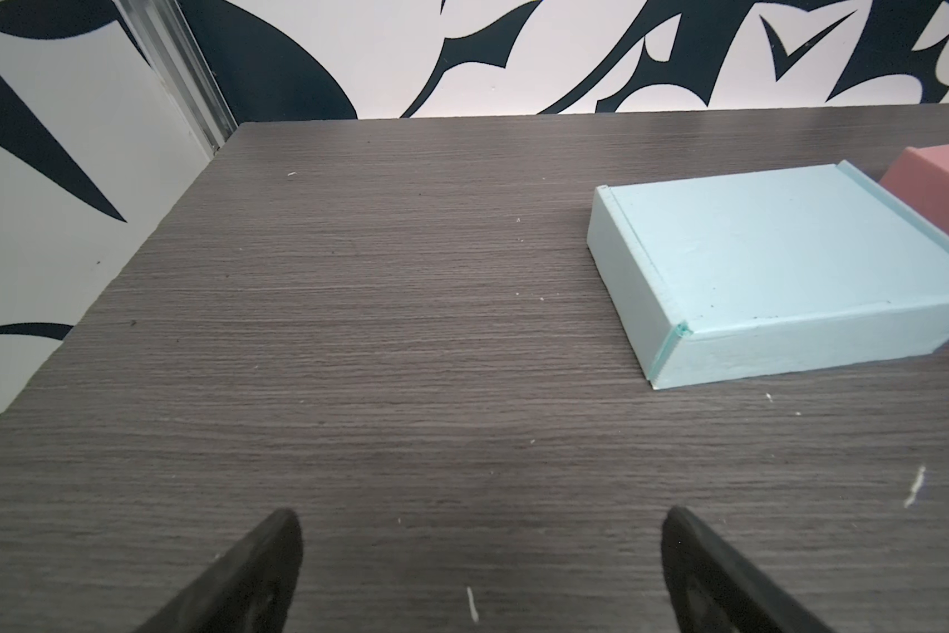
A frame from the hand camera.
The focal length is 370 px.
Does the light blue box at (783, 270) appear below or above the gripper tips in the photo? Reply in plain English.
In the photo, the light blue box at (783, 270) is above the gripper tips.
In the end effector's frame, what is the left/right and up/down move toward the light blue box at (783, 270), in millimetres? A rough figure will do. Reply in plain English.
The alignment correction needed for the light blue box at (783, 270) in the tool frame is 145 mm to the right and 28 mm up.
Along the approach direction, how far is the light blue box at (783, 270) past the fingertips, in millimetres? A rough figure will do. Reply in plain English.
The forward offset of the light blue box from the gripper's fingertips along the gripper's axis is 102 mm.
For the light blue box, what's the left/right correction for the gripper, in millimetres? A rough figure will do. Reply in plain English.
Measured left/right from the fingertips, the light blue box sits 145 mm to the right.
